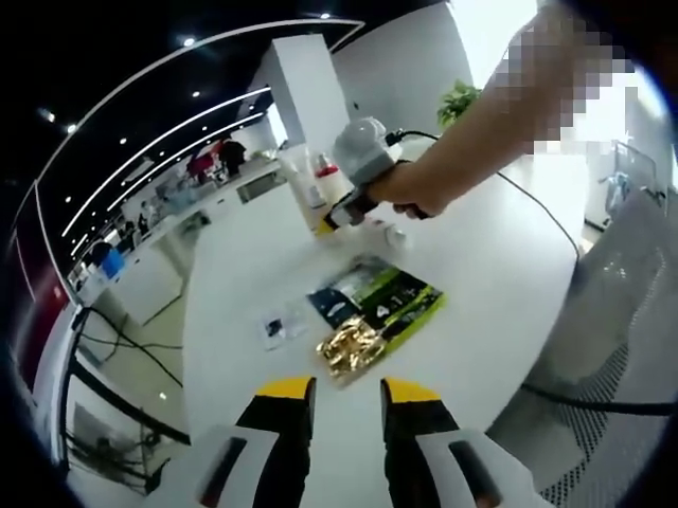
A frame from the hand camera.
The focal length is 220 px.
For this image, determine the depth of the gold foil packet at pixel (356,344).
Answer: Around 9 in.
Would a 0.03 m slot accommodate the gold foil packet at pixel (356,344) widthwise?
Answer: No.
